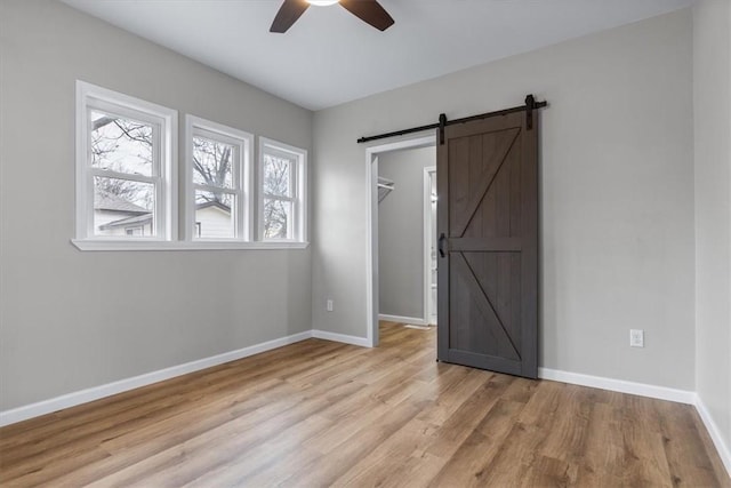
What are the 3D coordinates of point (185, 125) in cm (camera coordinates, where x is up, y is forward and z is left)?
(104, 331, 157)

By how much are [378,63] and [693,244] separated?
2.85m

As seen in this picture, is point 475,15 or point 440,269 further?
point 440,269

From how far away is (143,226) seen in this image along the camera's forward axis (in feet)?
10.2

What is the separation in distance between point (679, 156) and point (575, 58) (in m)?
1.09

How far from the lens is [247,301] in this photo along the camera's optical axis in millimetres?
3824

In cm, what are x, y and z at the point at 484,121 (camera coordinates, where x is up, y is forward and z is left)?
(110, 340, -107)

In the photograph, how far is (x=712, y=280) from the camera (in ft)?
7.22

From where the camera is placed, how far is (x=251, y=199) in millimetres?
3893

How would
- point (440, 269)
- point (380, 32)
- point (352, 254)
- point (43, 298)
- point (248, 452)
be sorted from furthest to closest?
1. point (352, 254)
2. point (440, 269)
3. point (380, 32)
4. point (43, 298)
5. point (248, 452)

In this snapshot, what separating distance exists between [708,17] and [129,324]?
436 cm

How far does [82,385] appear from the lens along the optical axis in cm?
265

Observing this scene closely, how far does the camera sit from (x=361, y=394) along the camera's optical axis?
282 centimetres

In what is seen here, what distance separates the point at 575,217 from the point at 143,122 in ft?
11.8

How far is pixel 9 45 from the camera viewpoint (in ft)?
7.72

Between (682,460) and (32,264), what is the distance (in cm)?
393

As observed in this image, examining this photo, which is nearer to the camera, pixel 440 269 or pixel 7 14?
pixel 7 14

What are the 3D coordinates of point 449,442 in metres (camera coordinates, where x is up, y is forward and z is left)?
(-1.11, 2.11, -0.47)

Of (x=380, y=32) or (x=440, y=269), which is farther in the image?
(x=440, y=269)

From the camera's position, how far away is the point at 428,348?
13.5 ft

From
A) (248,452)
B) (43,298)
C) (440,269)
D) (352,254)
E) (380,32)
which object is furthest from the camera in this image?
(352,254)

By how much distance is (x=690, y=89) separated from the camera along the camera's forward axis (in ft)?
8.66

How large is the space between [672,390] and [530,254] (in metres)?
1.32
